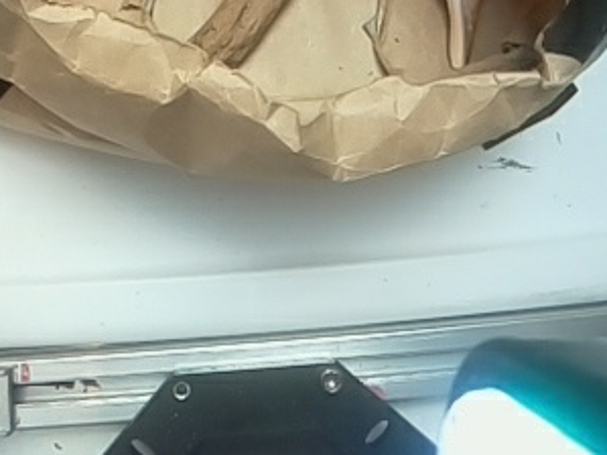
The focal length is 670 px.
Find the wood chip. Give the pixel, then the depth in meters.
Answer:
(246, 7), 0.290 meters

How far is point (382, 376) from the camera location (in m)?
0.307

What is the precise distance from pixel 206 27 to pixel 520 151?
0.492 ft

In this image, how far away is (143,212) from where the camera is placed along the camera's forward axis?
29.1cm

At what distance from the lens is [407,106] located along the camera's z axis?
0.634ft

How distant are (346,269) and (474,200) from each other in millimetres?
64

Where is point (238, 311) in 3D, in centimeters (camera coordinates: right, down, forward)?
(-2.8, 3.7, 29.7)

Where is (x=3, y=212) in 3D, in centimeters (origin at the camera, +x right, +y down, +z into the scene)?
(-13.2, -0.6, 28.3)

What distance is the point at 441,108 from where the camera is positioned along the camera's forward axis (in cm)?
19.5

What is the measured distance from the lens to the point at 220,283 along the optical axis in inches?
11.64

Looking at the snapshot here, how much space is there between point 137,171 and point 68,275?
0.182 ft

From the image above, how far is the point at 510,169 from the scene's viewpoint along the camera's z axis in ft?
1.027

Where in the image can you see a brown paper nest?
[171, 106]

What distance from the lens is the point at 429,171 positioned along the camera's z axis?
1.009 ft

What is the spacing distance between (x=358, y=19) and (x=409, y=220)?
0.305 ft

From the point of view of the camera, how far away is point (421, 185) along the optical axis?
0.307 m

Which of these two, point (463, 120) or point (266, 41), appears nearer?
point (463, 120)

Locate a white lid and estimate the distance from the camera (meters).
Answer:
[230, 246], 0.297 meters
